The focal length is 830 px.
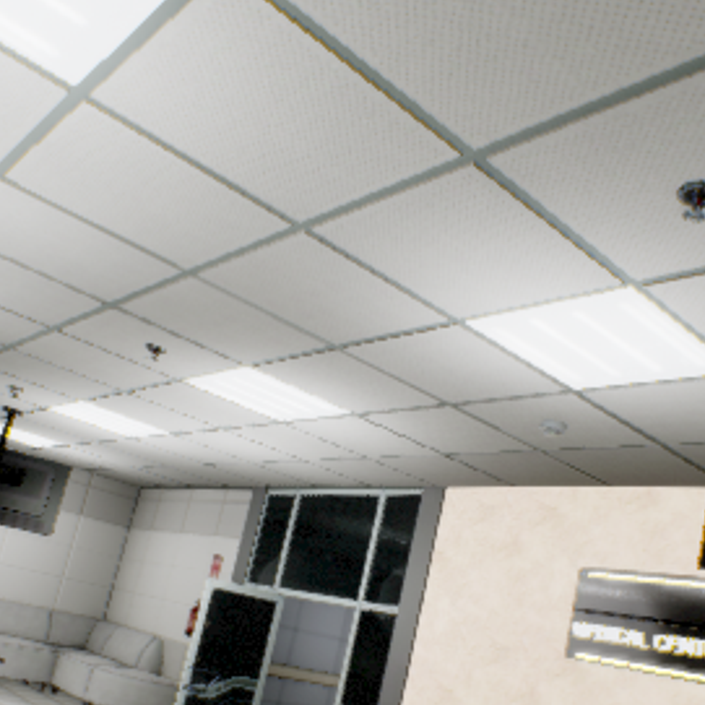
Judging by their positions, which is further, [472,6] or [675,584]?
[675,584]

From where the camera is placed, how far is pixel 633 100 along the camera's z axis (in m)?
2.51

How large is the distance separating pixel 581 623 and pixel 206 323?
147 inches

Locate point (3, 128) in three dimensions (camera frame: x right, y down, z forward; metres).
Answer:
(-1.38, -0.85, 3.53)

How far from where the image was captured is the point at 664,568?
19.8 feet

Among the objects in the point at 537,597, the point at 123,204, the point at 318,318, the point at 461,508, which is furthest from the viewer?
the point at 461,508

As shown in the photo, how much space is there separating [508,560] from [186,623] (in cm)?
560

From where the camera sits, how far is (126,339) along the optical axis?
5856 mm

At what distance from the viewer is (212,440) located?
852 cm

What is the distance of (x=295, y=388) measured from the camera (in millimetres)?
6064

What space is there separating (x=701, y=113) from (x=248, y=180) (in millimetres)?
1703

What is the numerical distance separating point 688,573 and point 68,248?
469cm

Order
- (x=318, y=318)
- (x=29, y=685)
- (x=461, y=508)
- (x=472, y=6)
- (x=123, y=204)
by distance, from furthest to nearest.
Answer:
(x=29, y=685) > (x=461, y=508) > (x=318, y=318) > (x=123, y=204) > (x=472, y=6)

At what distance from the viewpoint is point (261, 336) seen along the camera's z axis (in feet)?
16.9

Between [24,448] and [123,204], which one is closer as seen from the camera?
[123,204]

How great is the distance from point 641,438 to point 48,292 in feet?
12.6

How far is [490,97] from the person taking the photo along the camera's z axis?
8.69ft

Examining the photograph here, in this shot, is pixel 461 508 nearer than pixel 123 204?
No

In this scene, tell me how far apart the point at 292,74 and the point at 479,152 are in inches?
26.1

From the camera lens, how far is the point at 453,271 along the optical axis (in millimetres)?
3762

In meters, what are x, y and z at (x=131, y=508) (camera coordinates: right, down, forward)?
(-3.60, 2.62, 13.45)

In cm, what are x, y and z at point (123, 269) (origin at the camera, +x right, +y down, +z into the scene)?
(-123, -41, 464)

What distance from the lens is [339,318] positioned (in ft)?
15.1
